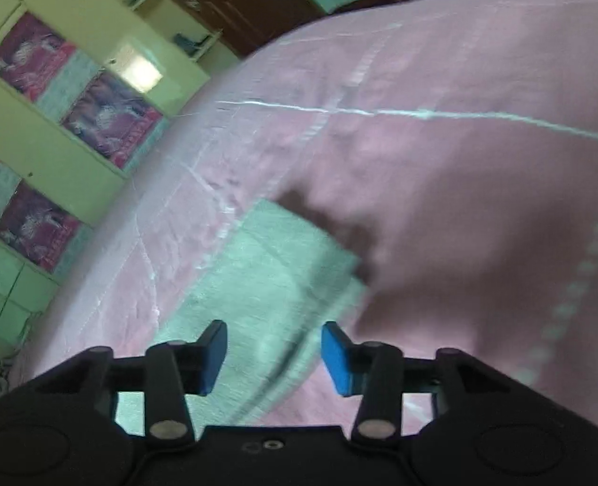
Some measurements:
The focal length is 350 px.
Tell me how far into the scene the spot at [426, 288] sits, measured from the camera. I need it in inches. 6.5 in
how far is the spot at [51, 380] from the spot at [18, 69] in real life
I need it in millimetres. 2103 mm
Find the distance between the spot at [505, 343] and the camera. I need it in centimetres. 12.2 cm
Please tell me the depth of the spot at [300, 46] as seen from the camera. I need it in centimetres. 54.6 cm
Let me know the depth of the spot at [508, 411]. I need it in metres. 0.057 m
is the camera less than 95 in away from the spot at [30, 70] Yes
